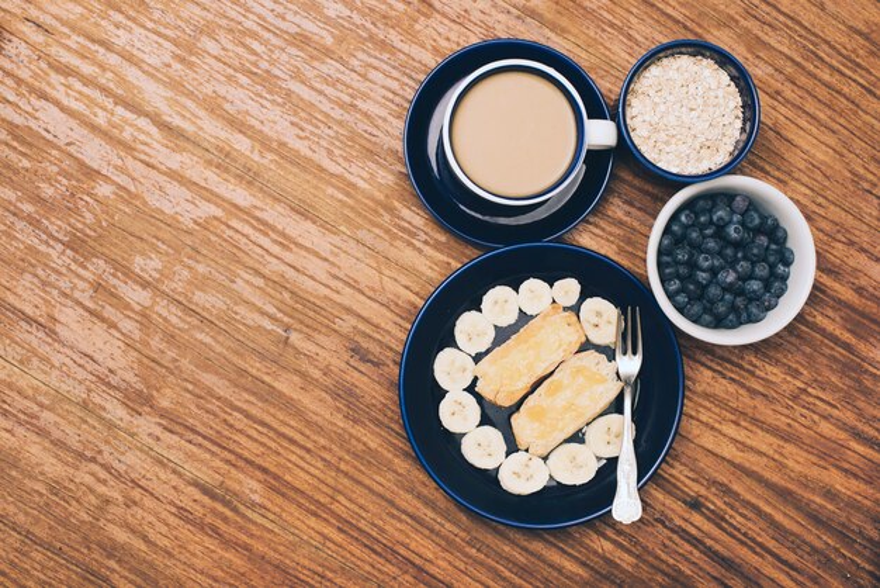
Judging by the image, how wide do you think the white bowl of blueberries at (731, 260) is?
115 mm

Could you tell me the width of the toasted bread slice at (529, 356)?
35 mm

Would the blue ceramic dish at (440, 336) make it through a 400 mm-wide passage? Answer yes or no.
Yes

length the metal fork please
148 mm

